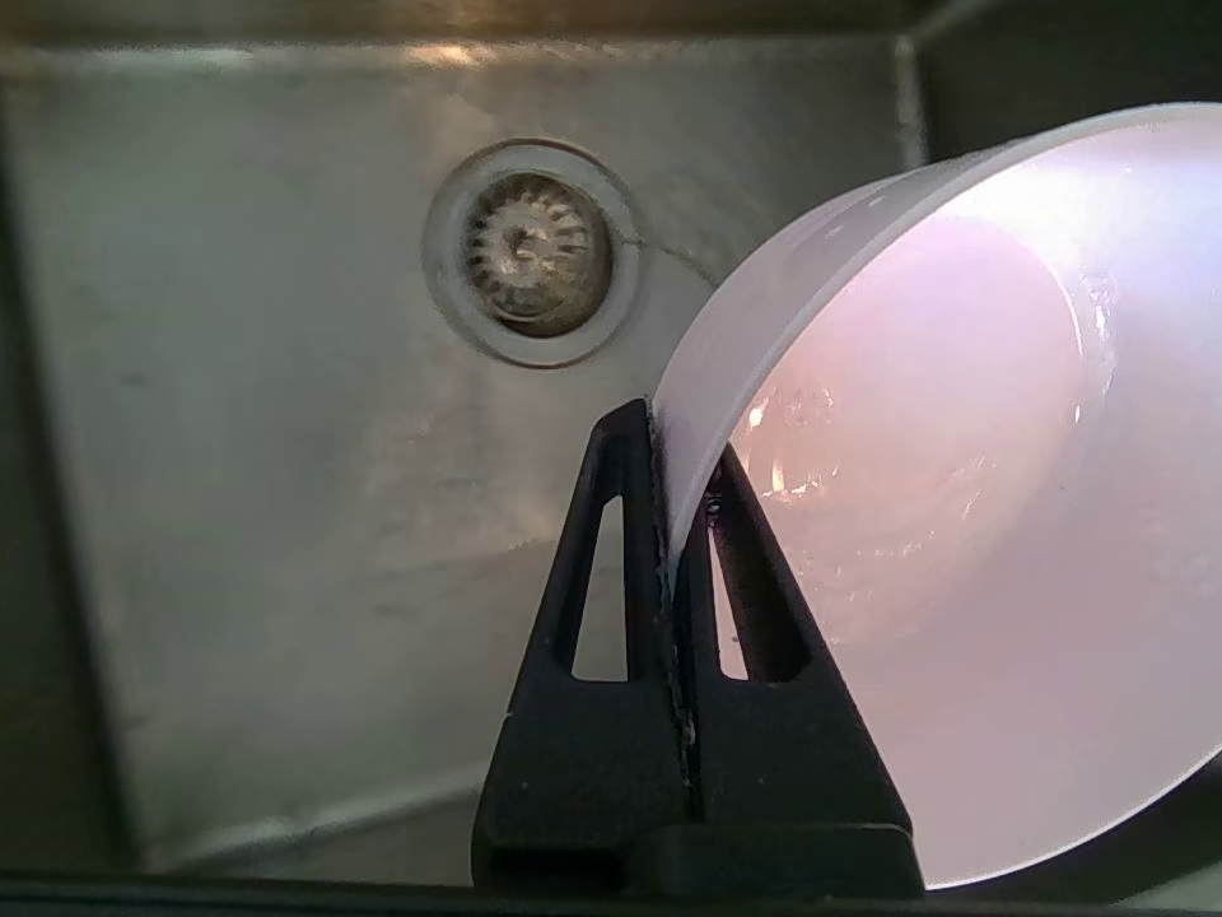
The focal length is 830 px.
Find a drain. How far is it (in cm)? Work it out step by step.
Position in the image: (532, 231)
Edge pixels: (531, 143), (531, 364)
Apparent size = 364 − 143 = 221 px
Physical size ≈ 11.6 cm
Distance = focal length × physical size ÷ apparent size = 830 × 11.6 ÷ 221 = 43.6 cm
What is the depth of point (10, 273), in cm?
34.9
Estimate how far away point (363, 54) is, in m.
0.403
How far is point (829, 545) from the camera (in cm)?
17.2
